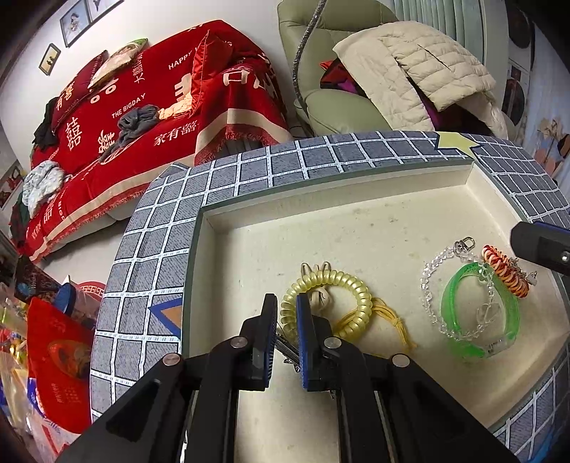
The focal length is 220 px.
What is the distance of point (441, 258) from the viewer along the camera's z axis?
14.4 cm

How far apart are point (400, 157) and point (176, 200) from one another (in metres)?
0.28

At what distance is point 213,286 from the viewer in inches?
6.28

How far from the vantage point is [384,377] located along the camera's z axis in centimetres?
6.3

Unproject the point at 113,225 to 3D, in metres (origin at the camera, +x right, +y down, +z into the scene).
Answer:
(-1.191, -0.127, 1.151)

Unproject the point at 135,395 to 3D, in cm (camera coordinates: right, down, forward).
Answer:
(-5.0, 5.0, 4.6)

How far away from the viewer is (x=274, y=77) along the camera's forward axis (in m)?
1.08

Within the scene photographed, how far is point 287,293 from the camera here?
14.8 centimetres

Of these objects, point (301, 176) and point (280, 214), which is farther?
point (301, 176)

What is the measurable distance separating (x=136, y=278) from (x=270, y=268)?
14.3 centimetres

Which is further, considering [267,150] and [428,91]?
[428,91]

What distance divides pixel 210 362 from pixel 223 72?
81.0 cm

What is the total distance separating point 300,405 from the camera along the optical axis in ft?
0.34

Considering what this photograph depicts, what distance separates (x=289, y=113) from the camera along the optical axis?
1199mm

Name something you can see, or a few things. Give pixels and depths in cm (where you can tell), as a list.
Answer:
- yellow coil hair tie (356, 289)
- silver spiky hair clip (289, 351): 11.5 cm
- green armchair (338, 103): 50.1 cm
- red-covered sofa (160, 107): 96.2 cm
- small shell charm (321, 301): 14.1 cm
- yellow cord (388, 317)

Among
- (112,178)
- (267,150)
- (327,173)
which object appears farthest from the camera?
(112,178)

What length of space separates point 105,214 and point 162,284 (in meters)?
1.20

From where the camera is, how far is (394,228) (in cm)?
16.9
